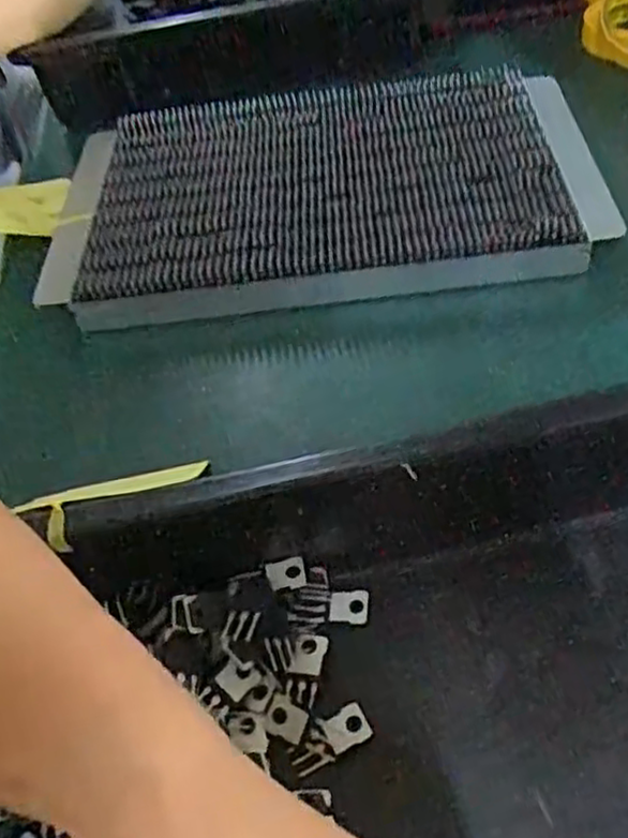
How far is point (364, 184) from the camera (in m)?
0.524
